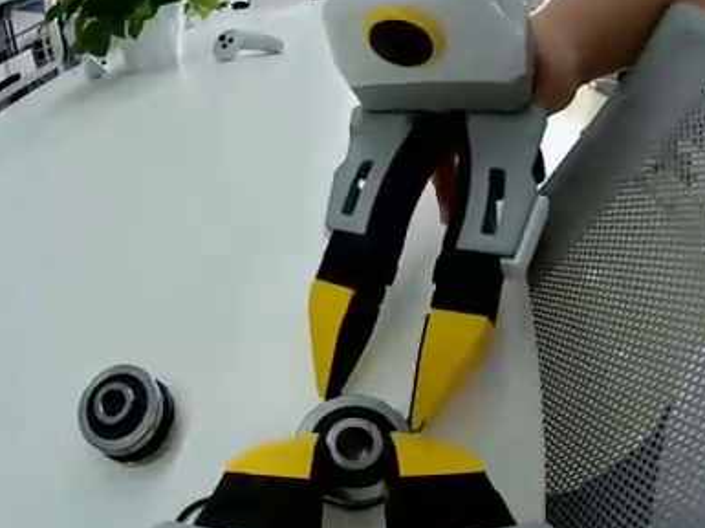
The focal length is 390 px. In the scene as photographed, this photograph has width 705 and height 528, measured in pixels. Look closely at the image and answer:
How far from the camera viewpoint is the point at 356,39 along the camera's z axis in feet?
0.392

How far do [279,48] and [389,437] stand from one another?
0.663 meters

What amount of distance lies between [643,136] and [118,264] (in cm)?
32.6

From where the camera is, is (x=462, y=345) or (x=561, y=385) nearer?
(x=462, y=345)

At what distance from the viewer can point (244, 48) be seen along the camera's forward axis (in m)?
0.597

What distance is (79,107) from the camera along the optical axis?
508 millimetres

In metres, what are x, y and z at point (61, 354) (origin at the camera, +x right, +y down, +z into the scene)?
(-0.162, 0.050, 0.167)

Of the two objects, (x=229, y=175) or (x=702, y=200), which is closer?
(x=702, y=200)

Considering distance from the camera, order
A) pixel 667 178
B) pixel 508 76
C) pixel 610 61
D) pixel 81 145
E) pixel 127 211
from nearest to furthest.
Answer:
1. pixel 508 76
2. pixel 667 178
3. pixel 610 61
4. pixel 127 211
5. pixel 81 145

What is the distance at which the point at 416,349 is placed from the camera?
0.569 ft

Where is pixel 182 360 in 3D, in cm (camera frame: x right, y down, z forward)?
(-8.2, 4.6, 16.9)

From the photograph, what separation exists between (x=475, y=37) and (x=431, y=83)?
0.090 feet

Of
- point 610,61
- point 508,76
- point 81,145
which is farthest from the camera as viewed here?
point 81,145

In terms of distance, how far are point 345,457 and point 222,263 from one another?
0.450 feet

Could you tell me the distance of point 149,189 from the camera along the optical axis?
0.282 meters

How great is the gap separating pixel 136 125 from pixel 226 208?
255 millimetres

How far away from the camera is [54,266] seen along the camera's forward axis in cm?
21.9

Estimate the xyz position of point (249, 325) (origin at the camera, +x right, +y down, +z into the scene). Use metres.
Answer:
(-0.050, 0.030, 0.184)

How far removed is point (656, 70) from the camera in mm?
147

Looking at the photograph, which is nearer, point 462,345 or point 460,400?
point 462,345

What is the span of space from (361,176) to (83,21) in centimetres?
73.8

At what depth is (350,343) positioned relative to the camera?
15.9 centimetres

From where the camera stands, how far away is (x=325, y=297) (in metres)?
0.156
